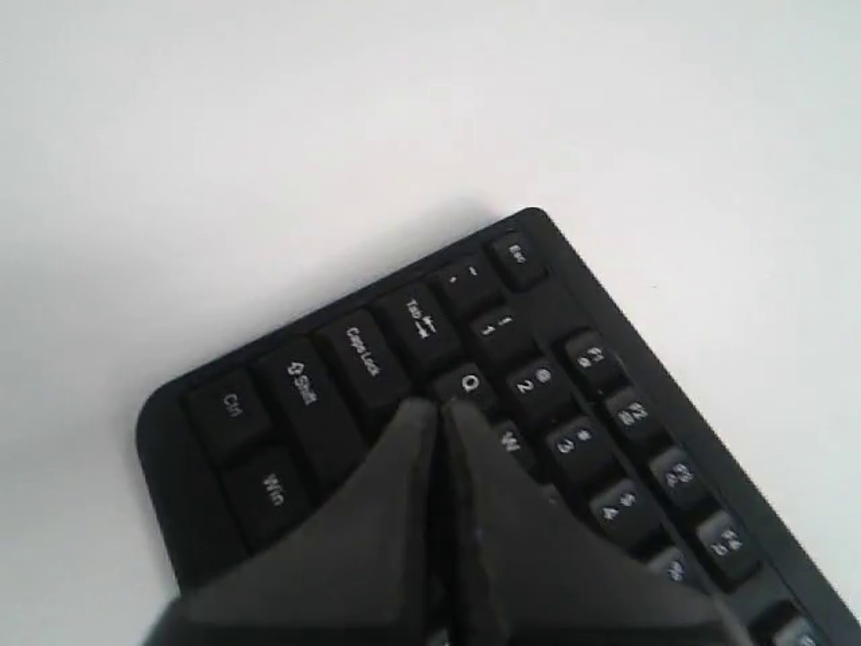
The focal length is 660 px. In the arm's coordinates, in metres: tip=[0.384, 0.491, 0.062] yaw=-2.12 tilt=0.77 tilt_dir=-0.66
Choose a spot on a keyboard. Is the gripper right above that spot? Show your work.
Keyboard: at (501, 322)
Spot straight below the gripper: (402, 519)
Gap right in the image ~ 0.026 m
Gap up in the image ~ 0.053 m
Image right, in the arm's axes = (cos(yaw), sin(yaw)) = (cos(-2.12), sin(-2.12)) = (-0.522, -0.853)
Image up, in the arm's axes = (-sin(yaw), cos(yaw)) = (0.853, -0.522)
Move = gap right * image right + gap up * image up = 0.026 * (-0.522, -0.853) + 0.053 * (0.853, -0.522) = (0.032, -0.050) m
New position = tip + move = (0.384, 0.491) + (0.032, -0.050) = (0.416, 0.441) m
Distance to move = sqrt(0.032**2 + (-0.050)**2) = 0.059 m
Lined up (within 0.02 m)? 0.059 >= 0.02, so no
